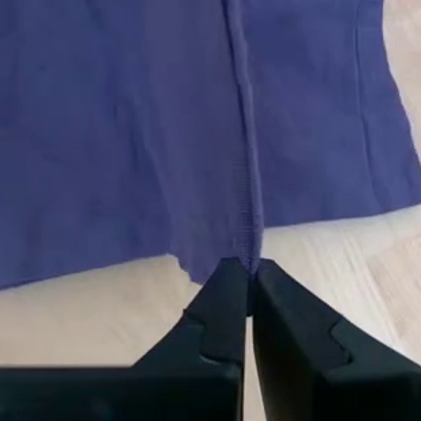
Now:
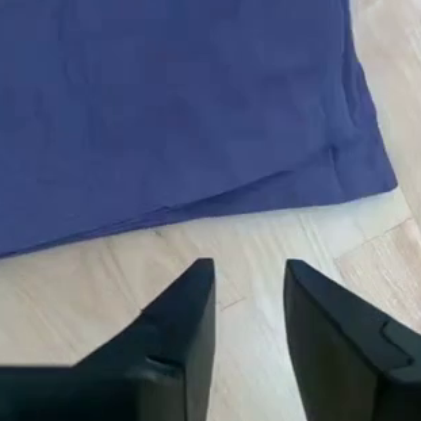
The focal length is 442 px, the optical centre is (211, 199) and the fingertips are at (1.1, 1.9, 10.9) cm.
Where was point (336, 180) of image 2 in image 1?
[372, 193]
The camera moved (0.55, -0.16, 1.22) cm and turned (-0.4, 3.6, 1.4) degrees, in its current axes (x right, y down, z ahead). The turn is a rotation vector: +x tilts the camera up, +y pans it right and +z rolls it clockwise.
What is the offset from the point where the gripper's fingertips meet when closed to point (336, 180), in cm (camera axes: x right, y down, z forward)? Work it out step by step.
In image 1: (372, 193)
Lens distortion: small
Corrected for the turn = (372, 193) rotated by (0.4, -3.6, -1.4) degrees = (341, 187)
Disparity in y = 187 - 180 = 7 px, too small to triangulate
Estimated depth: about 21.4 cm
Right of the camera = (x - centre x) * depth / focal length = (336 - 211) * 21.4 / 442 = 6.1 cm
Down from the camera = (y - centre y) * depth / focal length = (180 - 199) * 21.4 / 442 = -0.9 cm
Offset = (right, down, depth) - fingertips = (6.1, -0.9, 21.4) - (1.1, 1.9, 10.9) = (5.0, -2.8, 10.5) cm
Between the fingers? no
